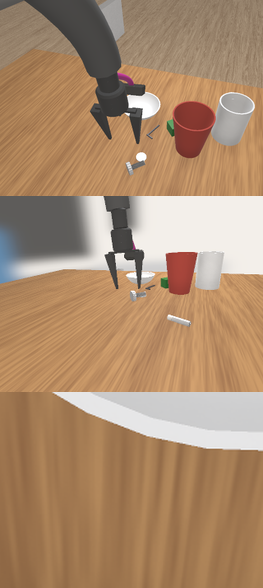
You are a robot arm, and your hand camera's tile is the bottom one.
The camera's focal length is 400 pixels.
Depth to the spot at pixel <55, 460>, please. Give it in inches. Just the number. 4.0
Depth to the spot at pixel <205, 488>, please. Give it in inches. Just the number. 4.0
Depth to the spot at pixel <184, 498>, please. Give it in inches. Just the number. 4.1
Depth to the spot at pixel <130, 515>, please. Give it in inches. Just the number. 4.2
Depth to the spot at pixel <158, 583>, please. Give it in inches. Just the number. 4.5
